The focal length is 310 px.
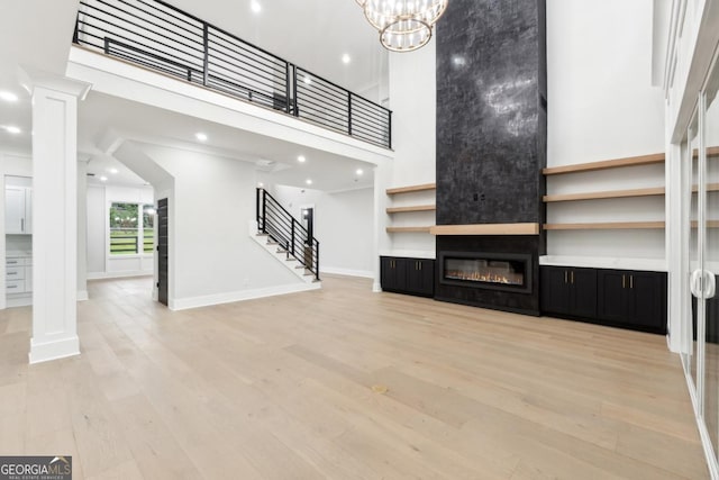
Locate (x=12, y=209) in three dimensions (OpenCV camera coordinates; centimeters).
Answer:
(-651, -57, 591)

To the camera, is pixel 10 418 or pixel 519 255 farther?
pixel 519 255

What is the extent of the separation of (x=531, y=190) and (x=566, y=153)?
91 cm

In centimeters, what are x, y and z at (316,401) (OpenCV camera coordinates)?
(-32, 119, 232)

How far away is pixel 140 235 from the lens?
10.6 metres

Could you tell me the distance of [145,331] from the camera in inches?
163

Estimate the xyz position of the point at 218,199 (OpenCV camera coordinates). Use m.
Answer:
(-2.69, -0.77, 6.00)

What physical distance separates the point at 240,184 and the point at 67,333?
147 inches

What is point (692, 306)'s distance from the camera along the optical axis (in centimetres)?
246

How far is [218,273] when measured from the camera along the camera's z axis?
5.95 meters

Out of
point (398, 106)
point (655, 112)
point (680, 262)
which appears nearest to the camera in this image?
point (680, 262)

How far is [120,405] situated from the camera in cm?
228

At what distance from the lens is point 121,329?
421 cm

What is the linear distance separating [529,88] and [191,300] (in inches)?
260

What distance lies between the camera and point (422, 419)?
6.82ft

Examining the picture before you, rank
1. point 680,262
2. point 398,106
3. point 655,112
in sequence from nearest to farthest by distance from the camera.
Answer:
point 680,262 < point 655,112 < point 398,106

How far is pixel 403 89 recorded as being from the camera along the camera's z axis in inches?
284

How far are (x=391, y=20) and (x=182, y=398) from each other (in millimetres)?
4126

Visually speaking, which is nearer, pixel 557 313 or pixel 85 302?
pixel 557 313

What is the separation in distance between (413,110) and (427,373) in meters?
5.88

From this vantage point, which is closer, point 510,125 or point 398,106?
point 510,125

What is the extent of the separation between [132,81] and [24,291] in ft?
16.3

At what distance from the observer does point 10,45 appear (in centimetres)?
257
